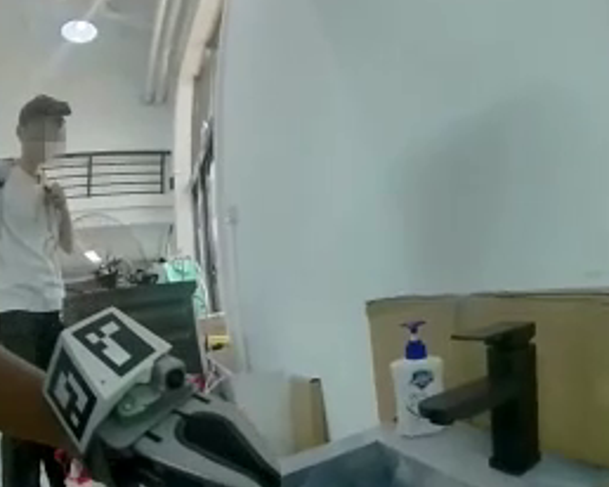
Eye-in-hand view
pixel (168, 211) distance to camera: 567.2 cm
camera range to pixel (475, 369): 47.4 cm
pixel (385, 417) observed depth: 72.9 cm
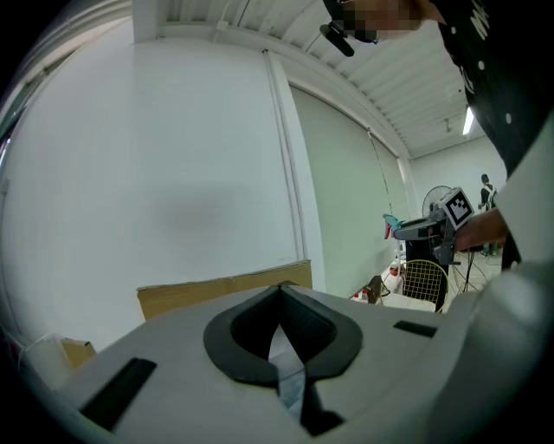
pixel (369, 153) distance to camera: 153.2 cm
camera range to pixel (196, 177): 39.9 cm
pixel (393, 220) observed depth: 27.2 cm
